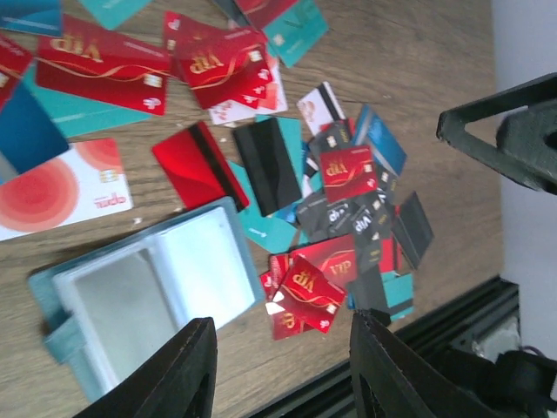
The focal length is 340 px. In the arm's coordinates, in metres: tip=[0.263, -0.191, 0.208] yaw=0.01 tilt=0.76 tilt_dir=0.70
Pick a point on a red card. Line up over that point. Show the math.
Red card: at (96, 63)
Going straight down, the gripper lands at: (134, 265)
Error right in the picture ≈ -0.024 m
Error up in the picture ≈ 0.146 m
Picture right, in the arm's axes = (cos(yaw), sin(yaw)) = (cos(0.01), sin(0.01)) = (1.000, 0.010)
Picture up, in the arm's axes = (-sin(yaw), cos(yaw)) = (-0.010, 1.000)
Move = error right * picture right + error up * picture up = -0.024 * (1.000, 0.010) + 0.146 * (-0.010, 1.000) = (-0.025, 0.146) m
Target = tip + move = (0.263, -0.191) + (-0.025, 0.146) = (0.238, -0.045) m
Distance to move = sqrt((-0.025)^2 + 0.146^2) = 0.148 m
Lined up before moving (within 0.02 m)? 0.148 >= 0.02, so no
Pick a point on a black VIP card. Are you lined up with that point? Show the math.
Black VIP card: at (259, 141)
Going straight down, the gripper lands at: (134, 265)
Error right in the picture ≈ 0.115 m
Error up in the picture ≈ 0.107 m
Picture right, in the arm's axes = (cos(yaw), sin(yaw)) = (cos(0.01), sin(0.01)) = (1.000, 0.010)
Picture up, in the arm's axes = (-sin(yaw), cos(yaw)) = (-0.010, 1.000)
Move = error right * picture right + error up * picture up = 0.115 * (1.000, 0.010) + 0.107 * (-0.010, 1.000) = (0.114, 0.108) m
Target = tip + move = (0.263, -0.191) + (0.114, 0.108) = (0.377, -0.083) m
Distance to move = sqrt(0.114^2 + 0.108^2) = 0.157 m
Lined up (within 0.02 m)? 0.157 >= 0.02, so no
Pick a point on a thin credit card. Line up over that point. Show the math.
Thin credit card: at (190, 157)
Going straight down, the gripper lands at: (134, 265)
Error right in the picture ≈ 0.047 m
Error up in the picture ≈ 0.086 m
Picture right, in the arm's axes = (cos(yaw), sin(yaw)) = (cos(0.01), sin(0.01)) = (1.000, 0.010)
Picture up, in the arm's axes = (-sin(yaw), cos(yaw)) = (-0.010, 1.000)
Move = error right * picture right + error up * picture up = 0.047 * (1.000, 0.010) + 0.086 * (-0.010, 1.000) = (0.046, 0.086) m
Target = tip + move = (0.263, -0.191) + (0.046, 0.086) = (0.309, -0.105) m
Distance to move = sqrt(0.046^2 + 0.086^2) = 0.098 m
Lined up before moving (within 0.02 m)? 0.098 >= 0.02, so no
